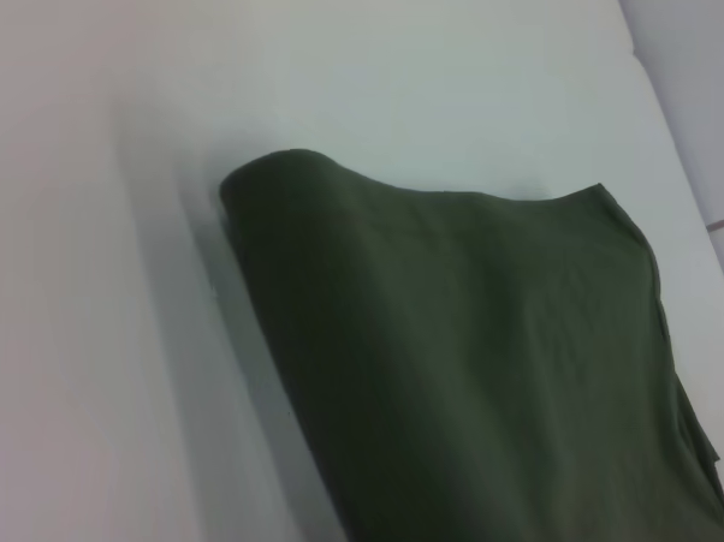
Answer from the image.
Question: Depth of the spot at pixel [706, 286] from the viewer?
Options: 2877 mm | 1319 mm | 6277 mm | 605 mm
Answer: 605 mm

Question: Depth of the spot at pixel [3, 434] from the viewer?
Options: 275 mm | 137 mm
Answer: 137 mm

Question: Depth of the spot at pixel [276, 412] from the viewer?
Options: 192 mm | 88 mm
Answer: 192 mm

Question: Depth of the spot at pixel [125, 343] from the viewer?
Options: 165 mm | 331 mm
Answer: 165 mm

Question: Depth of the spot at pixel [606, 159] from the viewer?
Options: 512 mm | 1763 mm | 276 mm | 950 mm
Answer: 512 mm

